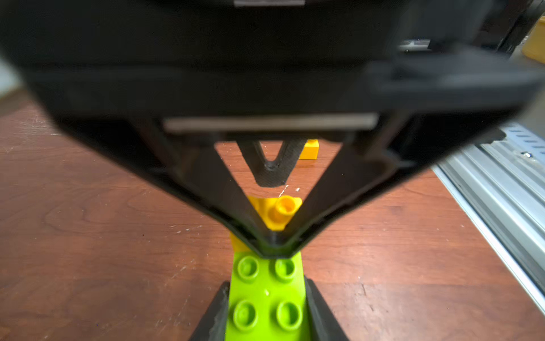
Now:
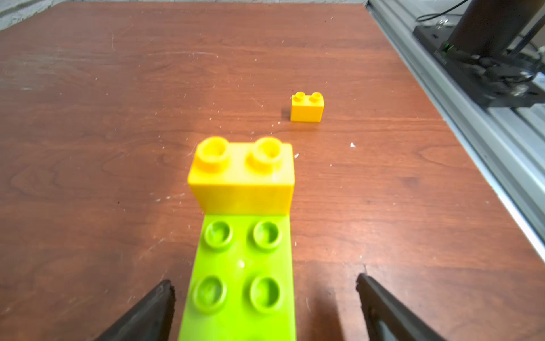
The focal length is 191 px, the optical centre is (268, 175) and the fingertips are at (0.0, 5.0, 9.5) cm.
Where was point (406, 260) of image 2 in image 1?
[398, 279]
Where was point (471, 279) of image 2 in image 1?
[454, 294]
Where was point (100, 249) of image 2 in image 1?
[128, 278]
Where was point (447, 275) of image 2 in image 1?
[433, 291]
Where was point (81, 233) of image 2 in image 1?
[111, 263]
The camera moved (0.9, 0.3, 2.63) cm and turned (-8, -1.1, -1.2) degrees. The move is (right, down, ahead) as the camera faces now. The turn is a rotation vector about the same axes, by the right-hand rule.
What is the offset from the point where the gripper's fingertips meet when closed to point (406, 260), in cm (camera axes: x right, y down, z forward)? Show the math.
Match in image 1: (398, 279)
Lens distortion: small
Corrected for the turn = (398, 279) rotated by (8, 1.1, 1.2) degrees = (393, 250)
Parallax in x = 393 - 406 = -13 px
Pixels from centre = 393 - 268 = 125 px
Depth = (focal length · move right - pixels from centre · move ahead) / parallax = (191 · 0.9 - 125 · 2.63) / (-13) = (171.9 - 328.75) / (-13) = -156.85 / (-13) = 12.1 cm
Right of the camera ≈ 8.8 cm
Down from the camera ≈ 5.0 cm
From the fingertips = (right, down, depth) - fingertips = (8.8, 5.0, 12.1) - (0.0, 5.0, 9.5) = (8.8, 0.0, 2.6) cm
Between the fingers? no
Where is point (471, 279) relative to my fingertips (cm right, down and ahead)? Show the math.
Match in image 1: (454, 294)
Lens distortion: small
Corrected for the turn = (454, 294) rotated by (8, 1.1, 1.2) degrees = (445, 265)
Parallax in x = 445 - 471 = -26 px
Pixels from centre = 445 - 268 = 177 px
Depth = (focal length · move right - pixels from centre · move ahead) / parallax = (191 · 0.9 - 177 · 2.63) / (-26) = (171.9 - 465.51) / (-26) = -293.61 / (-26) = 11.3 cm
Right of the camera ≈ 12.1 cm
Down from the camera ≈ 5.7 cm
From the fingertips = (right, down, depth) - fingertips = (12.1, 5.7, 11.3) - (0.0, 5.0, 9.5) = (12.1, 0.7, 1.8) cm
Between the fingers? no
